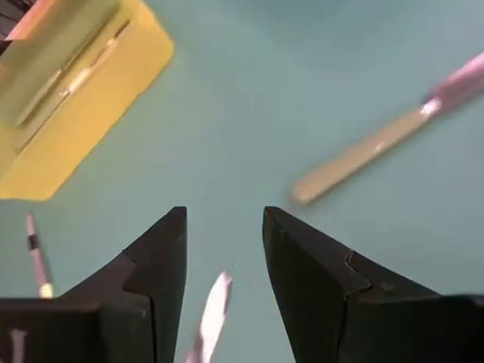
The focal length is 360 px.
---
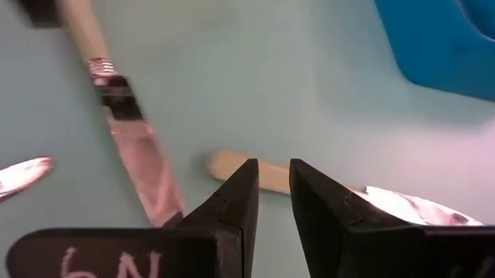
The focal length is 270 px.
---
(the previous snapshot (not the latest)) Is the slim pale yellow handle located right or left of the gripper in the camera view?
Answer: Right.
